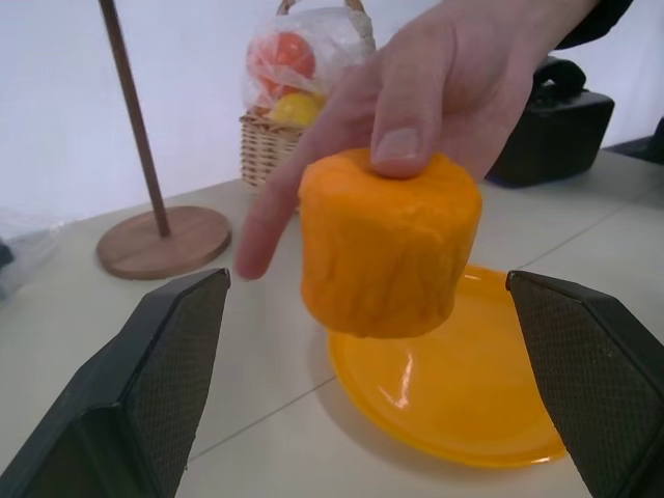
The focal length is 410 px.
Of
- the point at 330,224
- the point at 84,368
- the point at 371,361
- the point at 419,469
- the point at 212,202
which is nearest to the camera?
the point at 84,368

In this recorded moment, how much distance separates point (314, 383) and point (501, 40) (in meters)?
0.238

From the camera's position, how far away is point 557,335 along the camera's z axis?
0.083 m

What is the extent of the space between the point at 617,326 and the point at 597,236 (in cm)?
46.3

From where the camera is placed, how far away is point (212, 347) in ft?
0.299

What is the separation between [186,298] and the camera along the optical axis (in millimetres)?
78

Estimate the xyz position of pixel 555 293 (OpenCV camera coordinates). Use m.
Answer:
(0.047, 0.009, 0.085)

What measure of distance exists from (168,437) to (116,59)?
0.385 metres

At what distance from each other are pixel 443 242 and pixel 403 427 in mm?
186

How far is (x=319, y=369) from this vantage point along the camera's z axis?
30.6 centimetres

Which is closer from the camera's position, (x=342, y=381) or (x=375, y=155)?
(x=375, y=155)

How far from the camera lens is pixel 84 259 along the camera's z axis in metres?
0.447

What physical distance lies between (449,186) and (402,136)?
0.019 metres

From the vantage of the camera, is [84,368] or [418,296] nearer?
[84,368]

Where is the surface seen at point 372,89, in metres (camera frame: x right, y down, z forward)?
(0.016, -0.064, 0.162)

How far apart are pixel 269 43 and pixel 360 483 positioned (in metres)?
0.440

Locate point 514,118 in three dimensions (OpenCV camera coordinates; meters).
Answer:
(0.079, -0.058, 0.178)

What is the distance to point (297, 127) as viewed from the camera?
1.496ft

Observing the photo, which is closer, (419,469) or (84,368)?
(84,368)

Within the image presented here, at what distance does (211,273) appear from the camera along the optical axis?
0.095 m

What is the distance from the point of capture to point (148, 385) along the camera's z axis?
62 millimetres

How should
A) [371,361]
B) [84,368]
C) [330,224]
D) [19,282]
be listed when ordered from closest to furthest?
[84,368] < [330,224] < [371,361] < [19,282]

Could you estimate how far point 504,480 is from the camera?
0.756 ft
